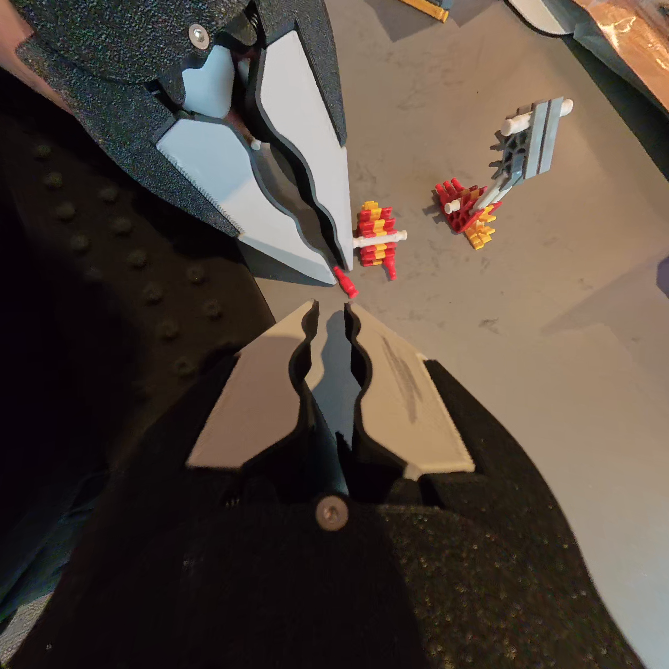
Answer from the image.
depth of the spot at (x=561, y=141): 21.0cm
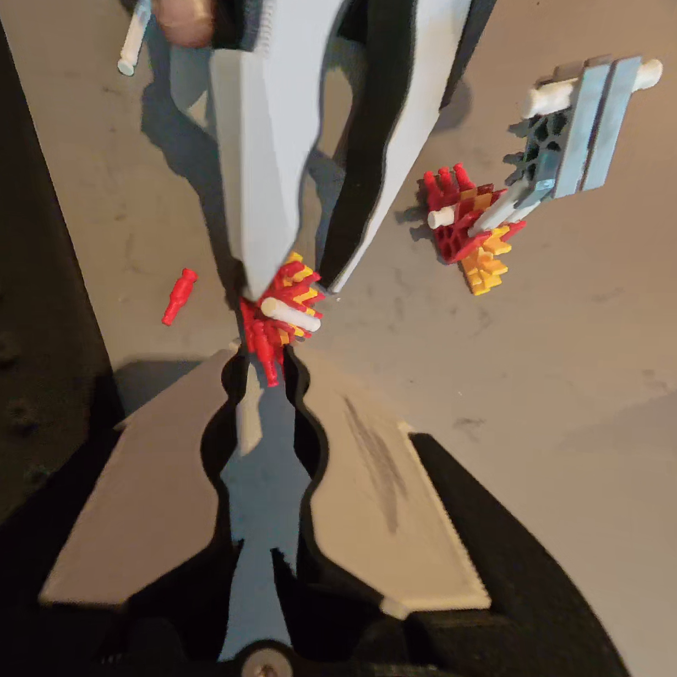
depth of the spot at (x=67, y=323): 13.6cm
